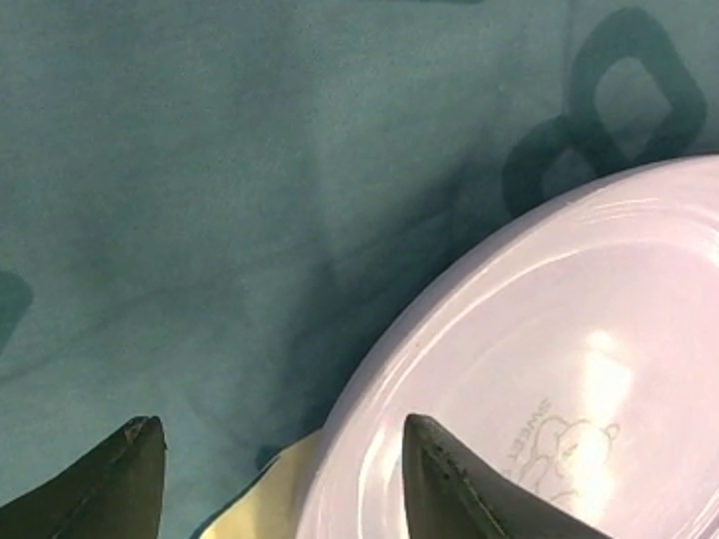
Taken left-right from the claw, the lilac plate @ (603, 417) is located four inches to the right.
To be level with the lilac plate @ (603, 417), the gripper must still advance two inches.
